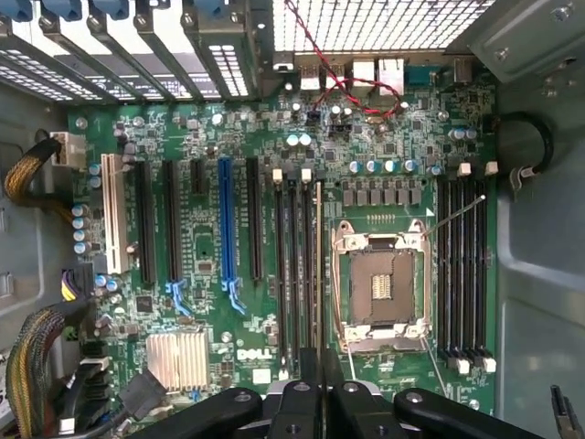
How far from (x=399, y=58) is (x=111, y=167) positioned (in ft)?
0.703

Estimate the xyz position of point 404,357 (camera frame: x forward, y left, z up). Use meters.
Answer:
(0.285, -0.090, -0.106)

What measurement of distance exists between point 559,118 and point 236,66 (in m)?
0.195

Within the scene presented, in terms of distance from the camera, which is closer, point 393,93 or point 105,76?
point 105,76

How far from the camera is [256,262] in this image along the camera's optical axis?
272 mm

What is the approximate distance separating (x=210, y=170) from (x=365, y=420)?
0.220 meters

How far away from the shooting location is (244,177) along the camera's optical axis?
0.897ft

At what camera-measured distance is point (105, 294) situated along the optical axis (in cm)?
27.1

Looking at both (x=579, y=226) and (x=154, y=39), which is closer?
(x=154, y=39)

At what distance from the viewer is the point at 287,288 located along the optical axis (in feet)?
0.912

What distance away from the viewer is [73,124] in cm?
26.6

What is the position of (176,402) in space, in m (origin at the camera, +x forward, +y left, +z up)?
(0.282, 0.091, -0.141)

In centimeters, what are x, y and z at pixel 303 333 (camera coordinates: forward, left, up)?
(27.9, -0.9, -8.5)

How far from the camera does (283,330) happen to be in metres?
0.277

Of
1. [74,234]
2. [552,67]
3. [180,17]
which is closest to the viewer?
[180,17]

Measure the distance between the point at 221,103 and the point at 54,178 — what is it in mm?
131

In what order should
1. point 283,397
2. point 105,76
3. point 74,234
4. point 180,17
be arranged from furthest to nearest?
1. point 74,234
2. point 105,76
3. point 180,17
4. point 283,397

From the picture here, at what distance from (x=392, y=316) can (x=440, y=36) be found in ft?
0.648

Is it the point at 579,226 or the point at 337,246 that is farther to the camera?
the point at 337,246

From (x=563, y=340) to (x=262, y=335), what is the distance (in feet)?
0.654

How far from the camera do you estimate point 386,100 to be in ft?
0.839

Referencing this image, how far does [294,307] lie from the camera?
27.7cm

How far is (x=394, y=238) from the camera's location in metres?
0.277
